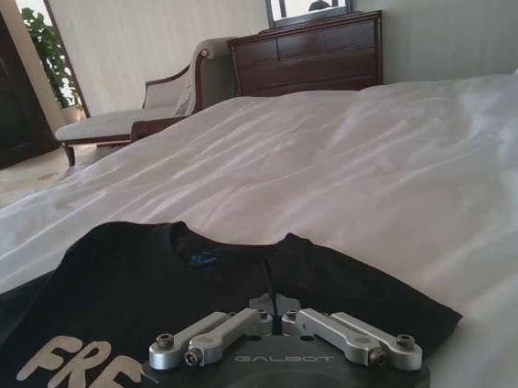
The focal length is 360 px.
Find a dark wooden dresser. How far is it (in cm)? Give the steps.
Position in the image: (333, 54)
Opposite edges: (234, 61), (382, 49)
Span in pixels = √((382 − 234)² + (61 − 49)²) = 148 px
Real span ≈ 112.8 cm
Depth = focal length × real span ÷ span in pixels = 360 × 112.8 ÷ 148 = 274.4 cm
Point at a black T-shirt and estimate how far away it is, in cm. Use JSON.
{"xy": [132, 283], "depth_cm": 39.0}
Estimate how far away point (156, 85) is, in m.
3.620
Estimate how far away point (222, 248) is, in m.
0.425
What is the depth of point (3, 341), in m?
0.321
